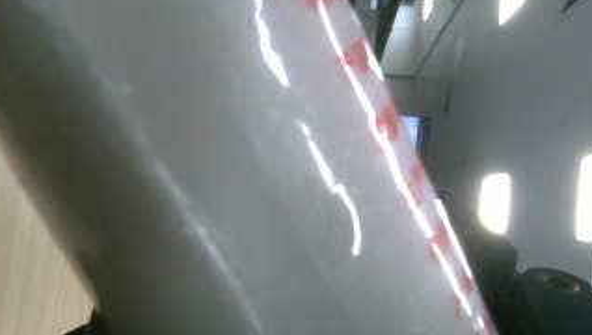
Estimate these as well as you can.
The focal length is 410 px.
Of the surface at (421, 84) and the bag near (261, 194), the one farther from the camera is the surface at (421, 84).
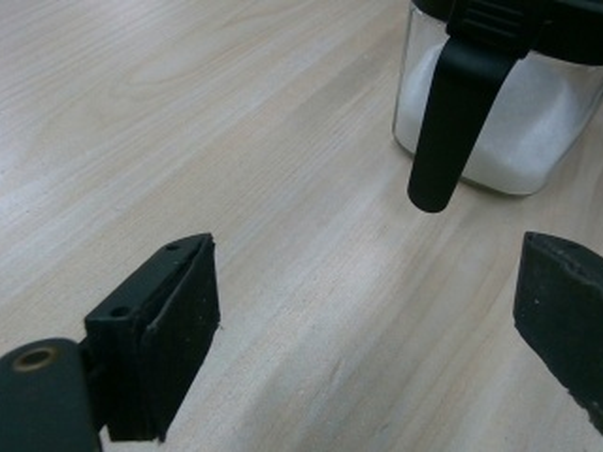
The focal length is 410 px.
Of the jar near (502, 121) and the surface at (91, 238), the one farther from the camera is the surface at (91, 238).
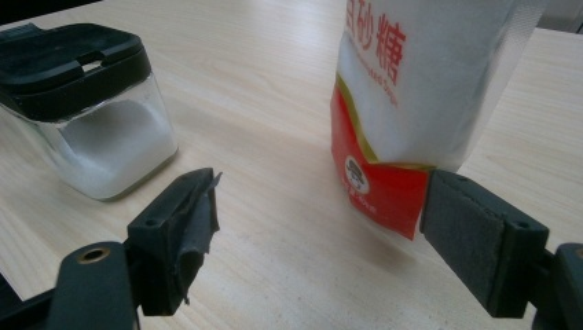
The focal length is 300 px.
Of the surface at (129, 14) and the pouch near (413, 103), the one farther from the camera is the surface at (129, 14).
